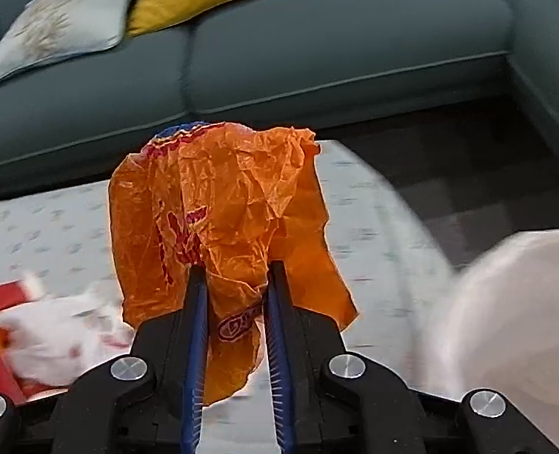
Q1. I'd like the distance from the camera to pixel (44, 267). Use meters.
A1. Looks like 0.469 meters.

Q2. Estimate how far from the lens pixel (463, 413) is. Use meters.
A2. 0.073 meters.

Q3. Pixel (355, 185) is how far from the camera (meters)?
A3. Somewhere near 0.466 meters.

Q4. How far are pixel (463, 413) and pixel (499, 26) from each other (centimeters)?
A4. Roughly 93.9 centimeters.

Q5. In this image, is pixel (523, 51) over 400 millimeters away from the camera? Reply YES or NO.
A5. YES

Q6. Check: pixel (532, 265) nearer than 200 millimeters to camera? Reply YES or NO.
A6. NO

